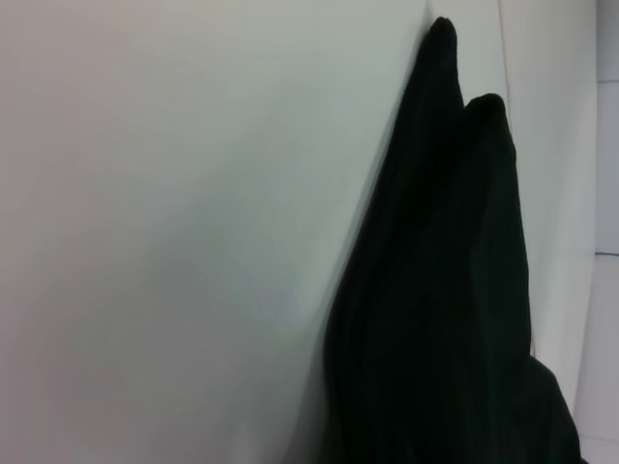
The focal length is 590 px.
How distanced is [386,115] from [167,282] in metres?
0.116

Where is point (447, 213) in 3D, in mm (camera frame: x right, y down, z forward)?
(53, -8, 216)

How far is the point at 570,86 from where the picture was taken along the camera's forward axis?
635 mm

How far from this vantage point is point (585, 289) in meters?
1.011

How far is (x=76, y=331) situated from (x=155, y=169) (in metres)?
0.031

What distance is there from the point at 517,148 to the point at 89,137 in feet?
1.191

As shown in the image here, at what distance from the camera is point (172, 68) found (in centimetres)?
10.9

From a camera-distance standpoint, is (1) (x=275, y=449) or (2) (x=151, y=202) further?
(1) (x=275, y=449)

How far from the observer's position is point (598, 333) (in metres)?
1.041

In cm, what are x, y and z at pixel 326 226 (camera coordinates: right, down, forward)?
(0.7, -0.2, 16.9)

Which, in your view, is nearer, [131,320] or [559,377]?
[131,320]

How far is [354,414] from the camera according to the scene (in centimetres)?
18.3

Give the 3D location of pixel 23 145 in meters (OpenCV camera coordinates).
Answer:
(-0.040, -0.013, 0.084)

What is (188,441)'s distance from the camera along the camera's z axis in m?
0.122

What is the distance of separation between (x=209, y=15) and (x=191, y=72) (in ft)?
0.042

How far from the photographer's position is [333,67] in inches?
6.45

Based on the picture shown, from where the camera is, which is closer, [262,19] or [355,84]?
[262,19]

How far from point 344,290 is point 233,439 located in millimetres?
63

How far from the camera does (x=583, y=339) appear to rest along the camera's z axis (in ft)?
3.423

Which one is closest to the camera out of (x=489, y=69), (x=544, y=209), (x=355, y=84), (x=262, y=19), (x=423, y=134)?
(x=262, y=19)

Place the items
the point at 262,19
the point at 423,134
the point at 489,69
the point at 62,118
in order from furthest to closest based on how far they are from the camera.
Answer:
1. the point at 489,69
2. the point at 423,134
3. the point at 262,19
4. the point at 62,118

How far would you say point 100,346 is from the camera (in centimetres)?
10.0

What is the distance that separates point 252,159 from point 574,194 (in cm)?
70.7
